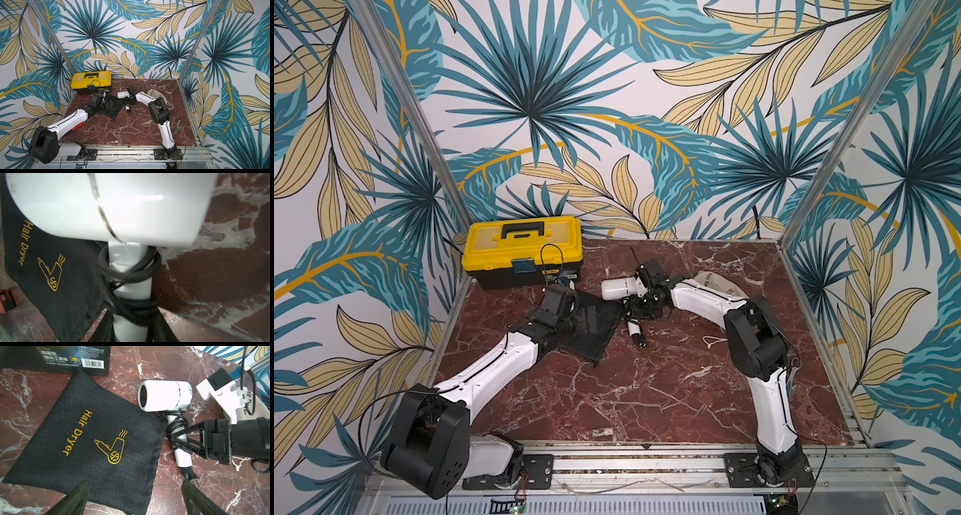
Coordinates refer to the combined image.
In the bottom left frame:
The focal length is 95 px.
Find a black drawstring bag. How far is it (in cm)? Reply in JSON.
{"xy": [87, 436], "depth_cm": 18.9}
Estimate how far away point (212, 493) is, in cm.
26.0
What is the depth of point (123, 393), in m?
0.246
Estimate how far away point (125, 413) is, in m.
0.228
